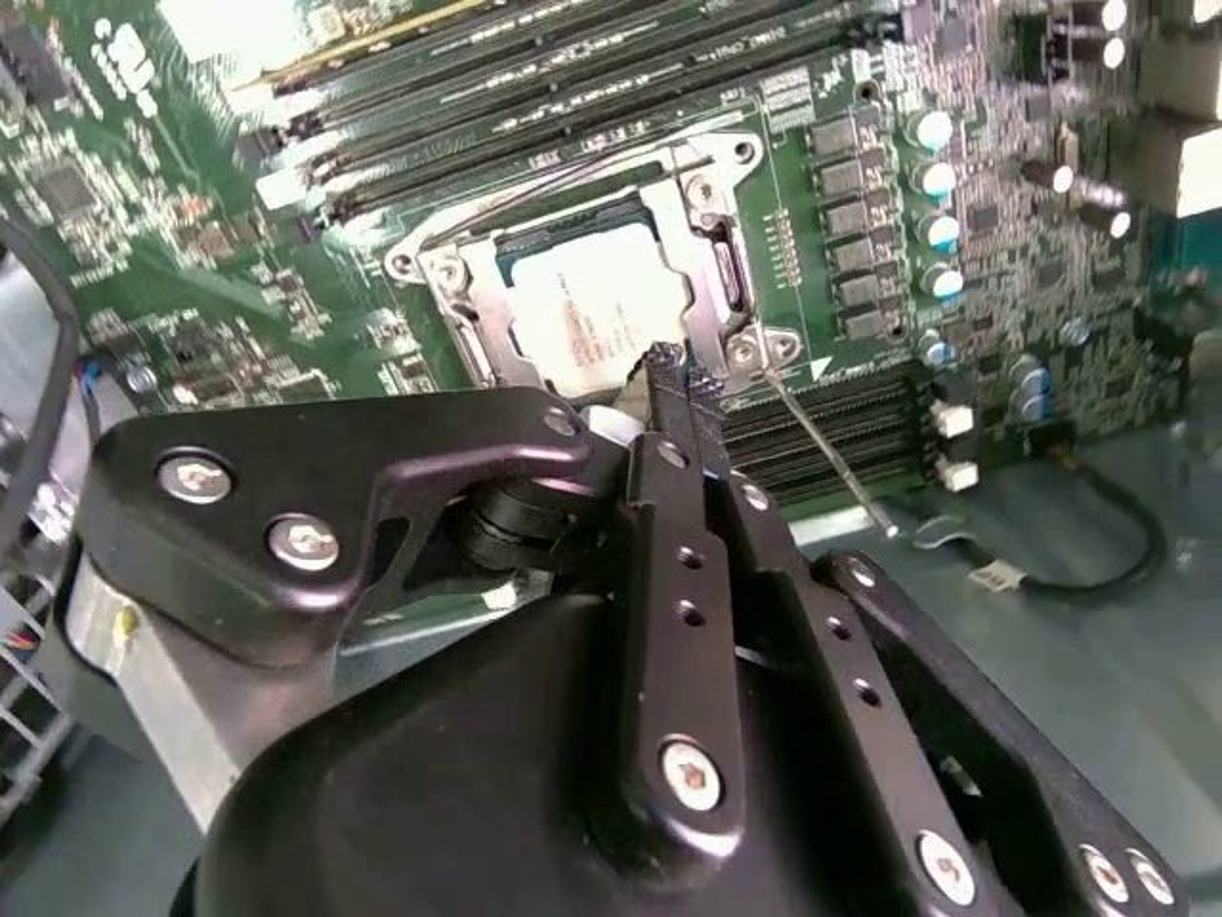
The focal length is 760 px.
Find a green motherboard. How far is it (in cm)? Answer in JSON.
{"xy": [294, 199], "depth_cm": 17.9}
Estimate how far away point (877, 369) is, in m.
0.223
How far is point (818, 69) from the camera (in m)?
0.181
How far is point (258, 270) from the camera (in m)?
0.205
